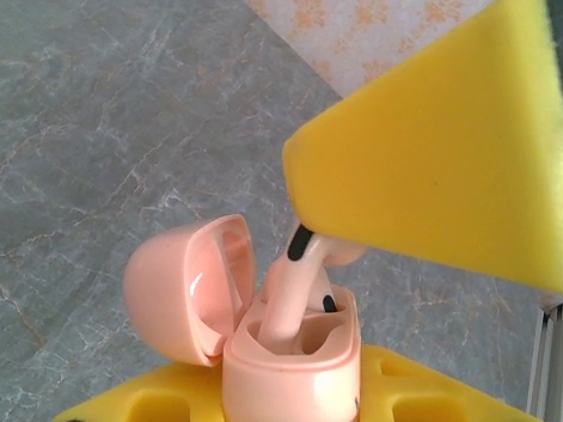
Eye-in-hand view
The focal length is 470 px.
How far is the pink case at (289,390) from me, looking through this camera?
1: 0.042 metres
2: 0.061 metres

2

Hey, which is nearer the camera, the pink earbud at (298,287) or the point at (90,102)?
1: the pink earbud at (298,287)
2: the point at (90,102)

1

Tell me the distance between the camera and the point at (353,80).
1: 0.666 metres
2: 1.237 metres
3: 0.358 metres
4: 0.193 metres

1

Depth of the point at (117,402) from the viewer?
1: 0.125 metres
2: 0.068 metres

2

